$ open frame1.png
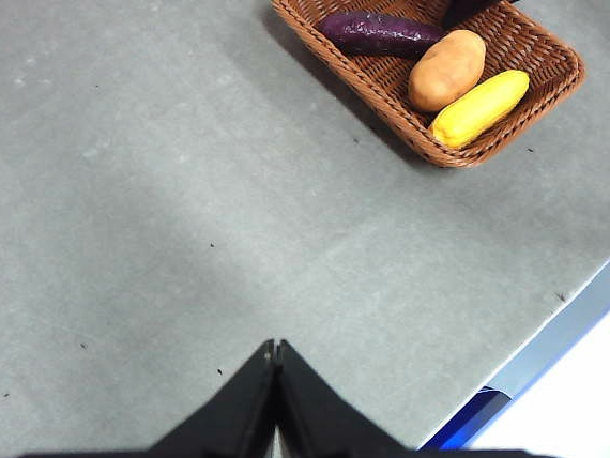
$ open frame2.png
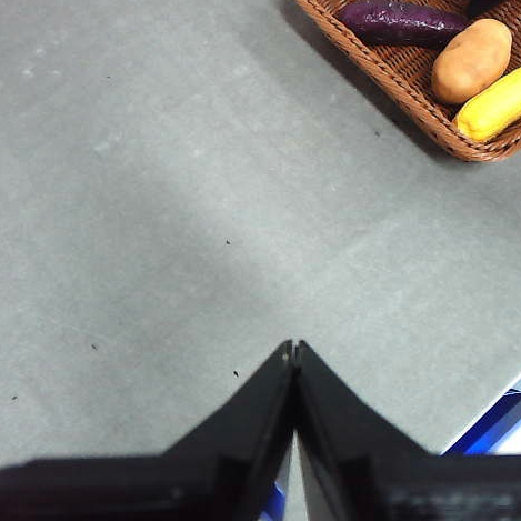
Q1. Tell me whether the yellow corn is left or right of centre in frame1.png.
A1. Right

